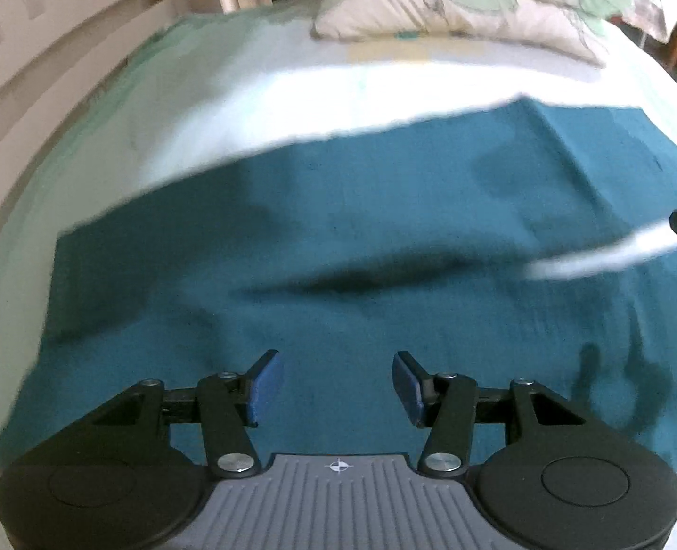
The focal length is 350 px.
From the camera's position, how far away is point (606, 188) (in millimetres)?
268

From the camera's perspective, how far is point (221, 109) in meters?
0.393

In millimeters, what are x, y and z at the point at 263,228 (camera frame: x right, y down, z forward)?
(-60, -38, 280)

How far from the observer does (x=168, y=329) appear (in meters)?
0.238

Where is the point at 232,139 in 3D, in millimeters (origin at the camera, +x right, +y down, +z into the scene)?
(-115, -147, 353)

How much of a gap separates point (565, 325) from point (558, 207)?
0.110m

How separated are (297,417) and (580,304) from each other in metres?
0.224

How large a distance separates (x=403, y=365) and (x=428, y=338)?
114mm

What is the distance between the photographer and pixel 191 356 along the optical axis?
0.742 ft

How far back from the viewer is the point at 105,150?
0.394 metres

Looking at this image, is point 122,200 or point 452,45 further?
point 452,45

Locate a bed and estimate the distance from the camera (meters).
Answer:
[256, 92], 0.404 meters

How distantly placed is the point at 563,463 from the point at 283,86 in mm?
463

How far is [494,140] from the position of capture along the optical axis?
1.024 ft

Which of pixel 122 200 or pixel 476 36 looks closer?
pixel 122 200

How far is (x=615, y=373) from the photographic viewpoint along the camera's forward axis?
19.7 cm

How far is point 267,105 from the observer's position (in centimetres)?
38.1

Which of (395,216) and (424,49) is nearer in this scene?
(395,216)
